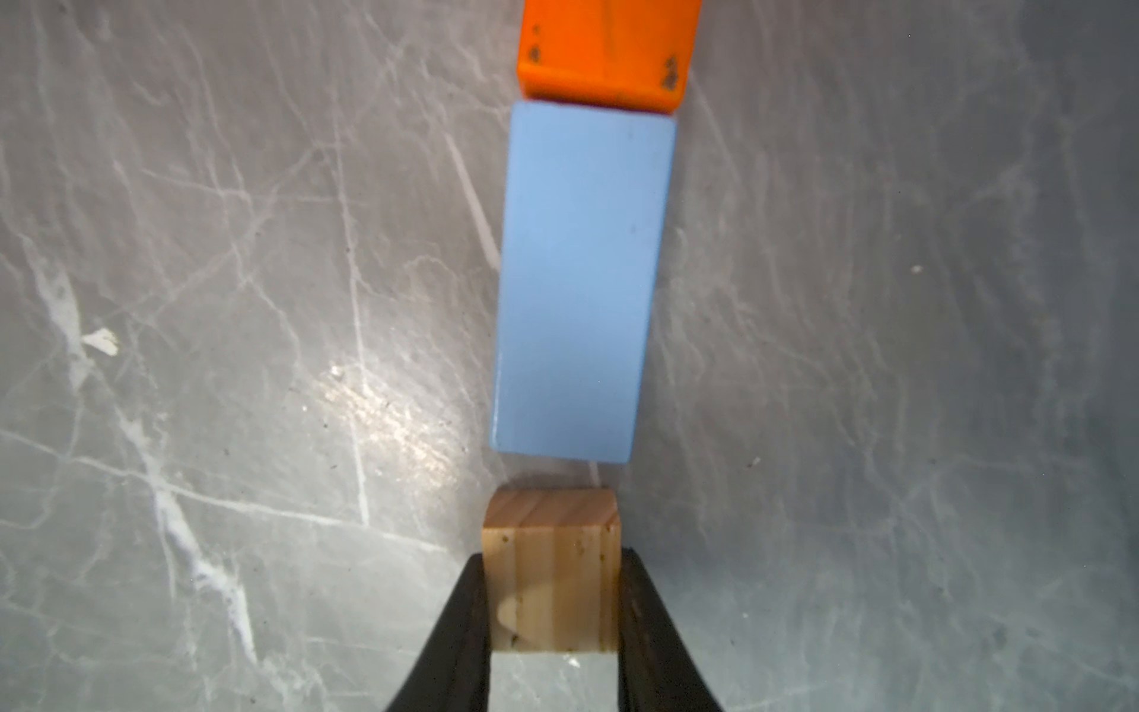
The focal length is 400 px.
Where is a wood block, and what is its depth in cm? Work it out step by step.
Pixel: (550, 530)
Edge pixels: (484, 570), (620, 570)
Span in pixels = 620 − 484 = 136 px
Physical span ≈ 2.9 cm
Depth = focal length × physical span ÷ span in pixels = 400 × 2.9 ÷ 136 = 8.5 cm
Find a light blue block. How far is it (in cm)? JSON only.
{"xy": [579, 277], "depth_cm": 7.3}
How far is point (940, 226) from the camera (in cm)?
8.5
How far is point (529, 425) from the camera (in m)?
0.078
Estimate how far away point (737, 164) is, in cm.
8.3
